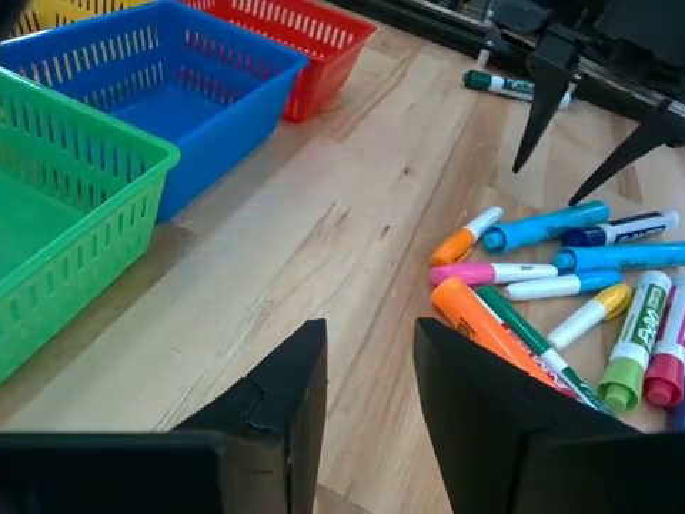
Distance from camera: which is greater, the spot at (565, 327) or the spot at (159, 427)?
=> spot at (565, 327)
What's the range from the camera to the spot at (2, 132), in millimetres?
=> 209
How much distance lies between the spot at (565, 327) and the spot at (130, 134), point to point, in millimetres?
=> 233
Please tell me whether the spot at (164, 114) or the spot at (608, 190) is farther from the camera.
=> spot at (608, 190)
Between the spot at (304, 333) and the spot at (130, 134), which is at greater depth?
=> spot at (130, 134)
